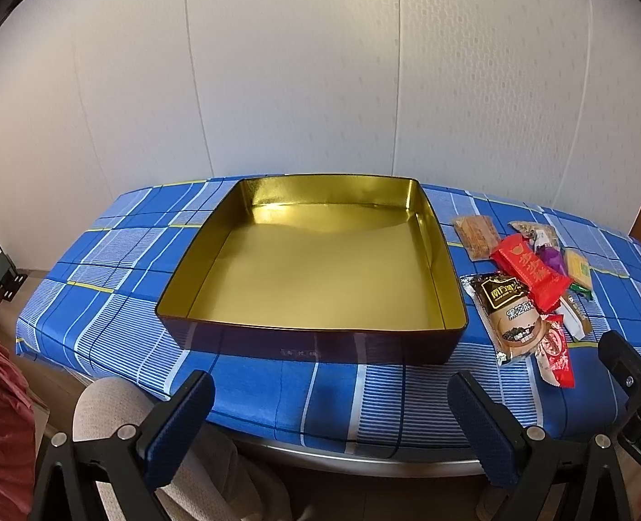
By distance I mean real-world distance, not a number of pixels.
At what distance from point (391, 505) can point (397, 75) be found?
2.745 feet

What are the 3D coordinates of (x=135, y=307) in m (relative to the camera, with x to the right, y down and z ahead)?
(-0.232, 0.053, 0.292)

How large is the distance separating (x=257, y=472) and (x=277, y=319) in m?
0.257

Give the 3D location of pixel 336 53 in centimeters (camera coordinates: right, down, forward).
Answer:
(2.4, -36.7, 39.4)

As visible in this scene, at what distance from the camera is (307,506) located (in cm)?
41.0

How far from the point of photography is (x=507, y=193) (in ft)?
1.620

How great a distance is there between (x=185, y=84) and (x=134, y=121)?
175mm

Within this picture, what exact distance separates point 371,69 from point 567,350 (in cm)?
50.4

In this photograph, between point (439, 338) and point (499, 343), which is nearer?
point (439, 338)

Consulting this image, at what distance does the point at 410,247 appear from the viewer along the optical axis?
350 millimetres

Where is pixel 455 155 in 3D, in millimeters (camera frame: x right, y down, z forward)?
(260, -211, 477)

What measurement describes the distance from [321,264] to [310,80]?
0.350m

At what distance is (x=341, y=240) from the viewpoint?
366 mm

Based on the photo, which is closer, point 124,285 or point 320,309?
point 320,309

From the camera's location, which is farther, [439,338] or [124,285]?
[124,285]

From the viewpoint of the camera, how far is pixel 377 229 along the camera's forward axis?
38.4 cm

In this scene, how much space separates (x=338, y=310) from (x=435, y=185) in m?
0.388

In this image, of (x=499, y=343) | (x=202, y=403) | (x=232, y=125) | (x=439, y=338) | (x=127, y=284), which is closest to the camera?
(x=202, y=403)

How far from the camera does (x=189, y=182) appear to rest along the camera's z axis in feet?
1.877

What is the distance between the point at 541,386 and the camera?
18.6 cm

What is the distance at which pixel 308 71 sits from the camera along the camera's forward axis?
423 millimetres

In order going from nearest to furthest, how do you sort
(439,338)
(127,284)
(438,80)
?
(439,338) < (127,284) < (438,80)

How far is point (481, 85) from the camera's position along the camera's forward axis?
14.71 inches
